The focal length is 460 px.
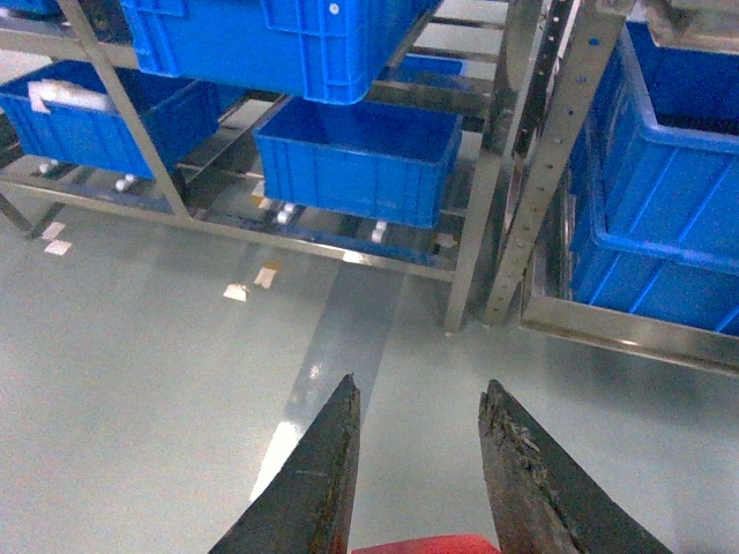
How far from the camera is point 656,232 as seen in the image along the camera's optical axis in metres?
0.652

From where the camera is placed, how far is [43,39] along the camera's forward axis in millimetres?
754

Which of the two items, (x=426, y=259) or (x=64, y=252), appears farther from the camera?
(x=64, y=252)

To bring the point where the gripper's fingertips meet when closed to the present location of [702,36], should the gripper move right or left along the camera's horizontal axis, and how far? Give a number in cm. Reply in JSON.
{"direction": "right", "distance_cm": 31.4}

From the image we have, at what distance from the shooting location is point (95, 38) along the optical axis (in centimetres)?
72.0

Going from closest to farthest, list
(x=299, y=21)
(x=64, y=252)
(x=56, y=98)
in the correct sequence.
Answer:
(x=299, y=21)
(x=56, y=98)
(x=64, y=252)

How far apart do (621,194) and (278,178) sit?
70.5cm

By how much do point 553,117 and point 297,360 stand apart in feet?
2.554

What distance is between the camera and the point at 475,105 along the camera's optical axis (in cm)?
65.0

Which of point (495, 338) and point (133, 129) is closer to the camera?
point (133, 129)

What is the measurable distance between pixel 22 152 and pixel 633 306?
1.568m

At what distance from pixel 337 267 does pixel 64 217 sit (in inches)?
35.05

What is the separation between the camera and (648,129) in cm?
55.5

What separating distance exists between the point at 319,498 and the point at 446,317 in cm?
105.8

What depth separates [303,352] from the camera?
1147 mm

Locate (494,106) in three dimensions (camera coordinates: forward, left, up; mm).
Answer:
(644, -166, 257)

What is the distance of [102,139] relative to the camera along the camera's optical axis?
1.089 metres

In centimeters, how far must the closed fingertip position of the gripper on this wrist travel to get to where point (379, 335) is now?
107.2

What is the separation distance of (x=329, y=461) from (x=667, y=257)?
731 mm

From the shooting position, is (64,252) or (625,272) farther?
(64,252)

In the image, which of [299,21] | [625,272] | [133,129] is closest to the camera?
[299,21]

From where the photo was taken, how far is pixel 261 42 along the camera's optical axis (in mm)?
536

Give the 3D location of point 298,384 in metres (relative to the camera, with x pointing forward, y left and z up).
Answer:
(1.095, 0.184, -0.227)

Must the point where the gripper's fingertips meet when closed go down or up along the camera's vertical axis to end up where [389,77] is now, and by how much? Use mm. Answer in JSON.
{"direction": "up", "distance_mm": 321}

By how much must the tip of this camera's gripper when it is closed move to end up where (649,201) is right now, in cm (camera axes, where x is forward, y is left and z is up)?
(51.5, -35.9, 14.2)

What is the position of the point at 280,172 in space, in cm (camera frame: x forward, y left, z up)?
(103.5, 21.6, 26.2)

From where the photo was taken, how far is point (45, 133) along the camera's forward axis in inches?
44.33
